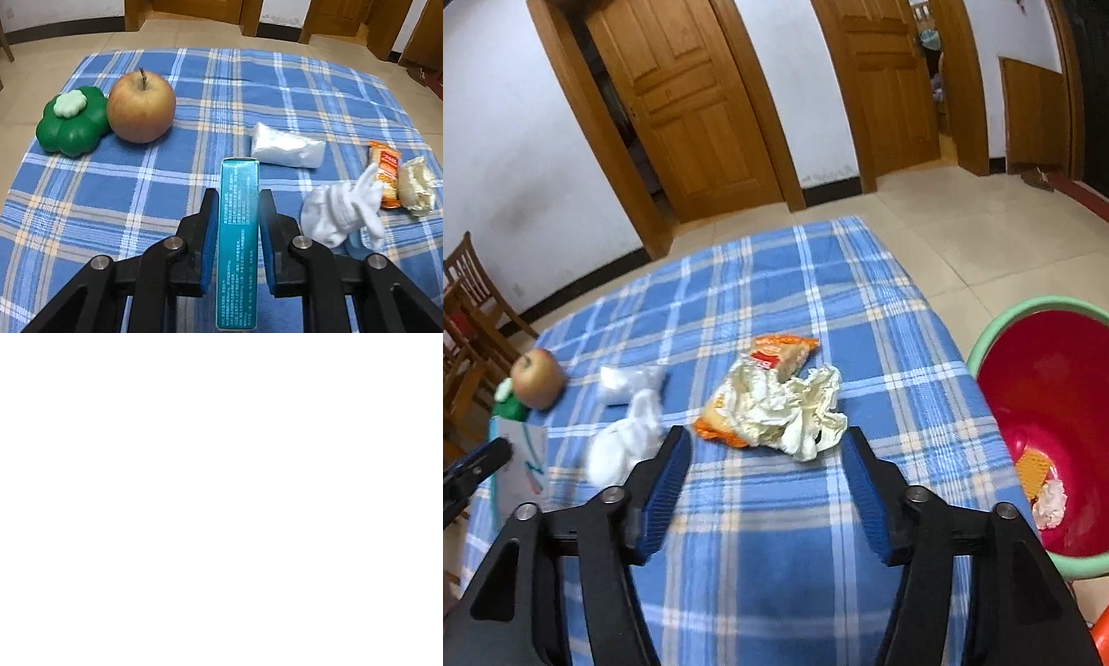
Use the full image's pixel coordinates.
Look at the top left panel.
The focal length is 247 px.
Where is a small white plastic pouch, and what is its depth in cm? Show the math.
Location: (286, 146)
Opposite edges: (251, 139), (322, 160)
Apparent size = sqrt((322 - 251)^2 + (160 - 139)^2) = 74 px
True size ≈ 7.3 cm
Distance = focal length * true size / apparent size = 247 * 7.3 / 74 = 24.4 cm
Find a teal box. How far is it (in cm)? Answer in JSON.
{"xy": [239, 241], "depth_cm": 10.6}
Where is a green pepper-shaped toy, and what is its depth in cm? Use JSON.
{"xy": [73, 120], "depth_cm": 19.9}
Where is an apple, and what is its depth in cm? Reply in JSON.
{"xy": [140, 106], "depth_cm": 19.7}
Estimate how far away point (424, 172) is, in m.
0.20
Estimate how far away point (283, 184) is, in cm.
22.5
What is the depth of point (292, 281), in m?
0.07
